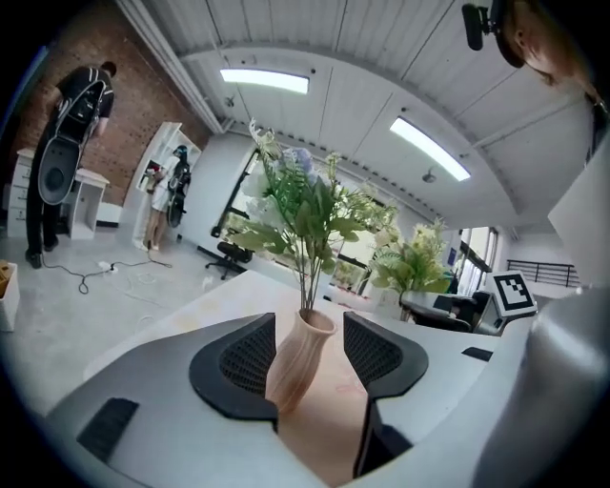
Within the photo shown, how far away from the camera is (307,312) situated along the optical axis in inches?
5.75

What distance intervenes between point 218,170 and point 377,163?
327.8cm

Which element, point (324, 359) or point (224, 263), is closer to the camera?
point (324, 359)

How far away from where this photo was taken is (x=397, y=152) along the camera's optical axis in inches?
74.17

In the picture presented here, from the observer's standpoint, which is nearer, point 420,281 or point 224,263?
point 420,281

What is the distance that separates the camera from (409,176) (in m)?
2.29

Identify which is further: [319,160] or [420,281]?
[319,160]

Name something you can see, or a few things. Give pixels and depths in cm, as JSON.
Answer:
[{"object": "vase", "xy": [298, 367], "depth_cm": 11.4}]

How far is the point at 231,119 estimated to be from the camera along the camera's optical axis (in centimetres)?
240.3

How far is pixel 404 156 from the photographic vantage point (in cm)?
190.6

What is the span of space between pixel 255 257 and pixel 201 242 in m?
1.24

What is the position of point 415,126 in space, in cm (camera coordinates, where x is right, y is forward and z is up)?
(111.2, 105.8, 123.4)

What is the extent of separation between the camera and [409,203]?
2.83m

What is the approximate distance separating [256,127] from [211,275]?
312.0 centimetres

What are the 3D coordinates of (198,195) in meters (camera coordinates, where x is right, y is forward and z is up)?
(-2.387, 2.593, 1.030)

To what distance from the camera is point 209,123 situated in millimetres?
2123

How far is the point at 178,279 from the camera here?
4.780 feet

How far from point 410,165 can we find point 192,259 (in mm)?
4084
